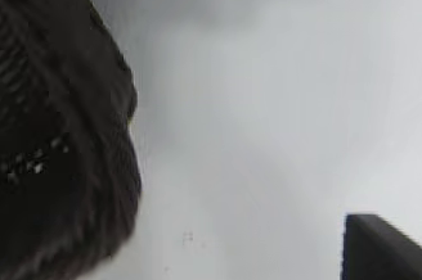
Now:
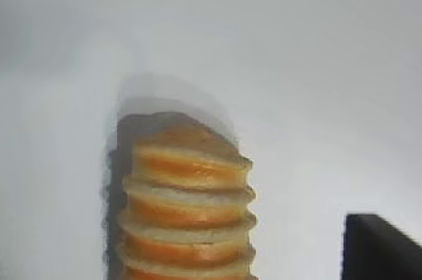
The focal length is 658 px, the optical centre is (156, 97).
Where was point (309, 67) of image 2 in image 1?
out of view
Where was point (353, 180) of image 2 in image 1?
out of view
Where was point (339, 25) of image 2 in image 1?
out of view
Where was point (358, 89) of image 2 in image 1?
out of view
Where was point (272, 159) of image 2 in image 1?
out of view
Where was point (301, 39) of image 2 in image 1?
out of view
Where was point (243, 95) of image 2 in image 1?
out of view
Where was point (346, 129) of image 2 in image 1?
out of view
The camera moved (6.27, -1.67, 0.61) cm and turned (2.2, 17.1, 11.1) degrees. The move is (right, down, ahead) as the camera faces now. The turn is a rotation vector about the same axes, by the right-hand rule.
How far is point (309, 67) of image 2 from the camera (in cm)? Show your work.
Match in image 1: out of view, so can't triangulate
Depth ≈ 26.0 cm
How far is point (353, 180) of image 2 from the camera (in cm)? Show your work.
Match in image 1: out of view, so can't triangulate
Depth ≈ 26.6 cm
